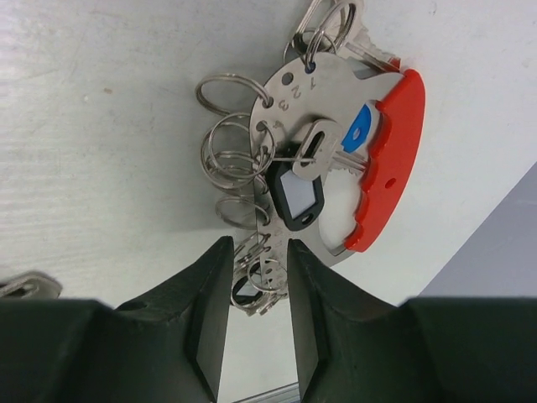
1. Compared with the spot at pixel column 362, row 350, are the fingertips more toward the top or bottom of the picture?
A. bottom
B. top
B.
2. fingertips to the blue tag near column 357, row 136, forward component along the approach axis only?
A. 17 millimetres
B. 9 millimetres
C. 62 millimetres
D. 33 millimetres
D.
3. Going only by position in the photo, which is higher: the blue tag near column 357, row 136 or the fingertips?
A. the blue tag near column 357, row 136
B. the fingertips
A.
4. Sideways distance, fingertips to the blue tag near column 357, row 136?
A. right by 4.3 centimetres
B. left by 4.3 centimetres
A.
